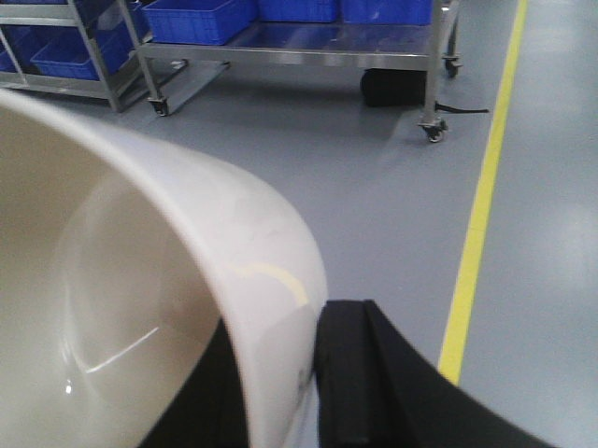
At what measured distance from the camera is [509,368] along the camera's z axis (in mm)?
1203

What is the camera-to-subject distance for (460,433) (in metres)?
0.065

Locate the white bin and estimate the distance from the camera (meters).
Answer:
(177, 271), 0.162 meters

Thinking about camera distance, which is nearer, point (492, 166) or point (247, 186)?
point (247, 186)

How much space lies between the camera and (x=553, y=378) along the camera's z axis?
1164mm

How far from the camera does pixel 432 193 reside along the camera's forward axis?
1.751 meters

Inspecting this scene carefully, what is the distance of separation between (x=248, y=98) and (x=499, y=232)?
4.945ft

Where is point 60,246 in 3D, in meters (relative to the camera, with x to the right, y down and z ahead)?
(-0.079, 0.013, 0.156)

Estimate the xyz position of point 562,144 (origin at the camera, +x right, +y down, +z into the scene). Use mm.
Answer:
(1059, -255, 1858)

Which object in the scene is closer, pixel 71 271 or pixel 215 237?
pixel 215 237

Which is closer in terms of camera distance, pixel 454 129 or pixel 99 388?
pixel 99 388

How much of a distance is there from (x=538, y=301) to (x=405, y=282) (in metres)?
0.377

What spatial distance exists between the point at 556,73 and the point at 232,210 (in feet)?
8.637

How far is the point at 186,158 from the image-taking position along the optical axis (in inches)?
4.40

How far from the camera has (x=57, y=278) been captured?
159mm

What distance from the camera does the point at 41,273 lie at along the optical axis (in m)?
0.157

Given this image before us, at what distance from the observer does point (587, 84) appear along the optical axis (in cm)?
216.0

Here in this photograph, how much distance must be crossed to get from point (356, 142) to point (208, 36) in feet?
2.693
